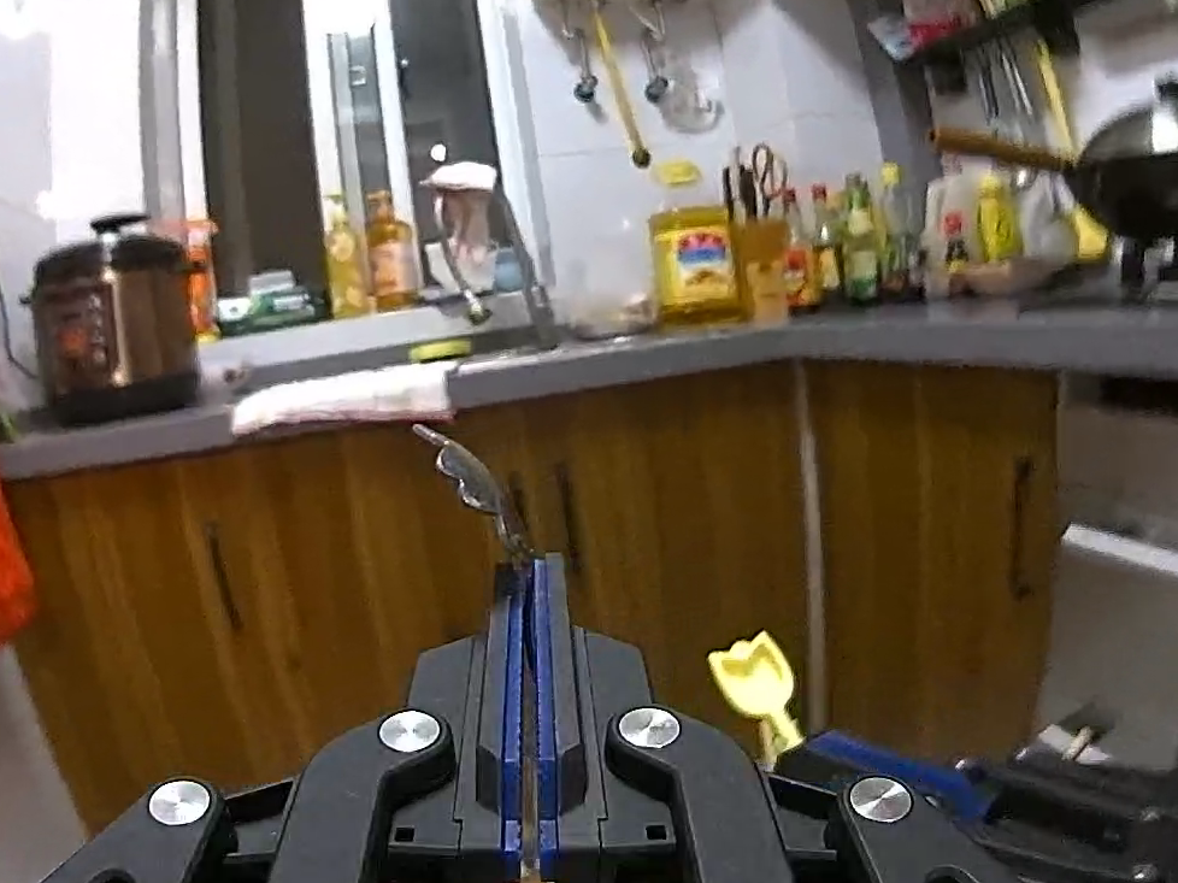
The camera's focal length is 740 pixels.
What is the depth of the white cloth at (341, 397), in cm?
91.5
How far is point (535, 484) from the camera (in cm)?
96.6
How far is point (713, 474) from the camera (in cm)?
101.5
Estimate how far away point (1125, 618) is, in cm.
48.1
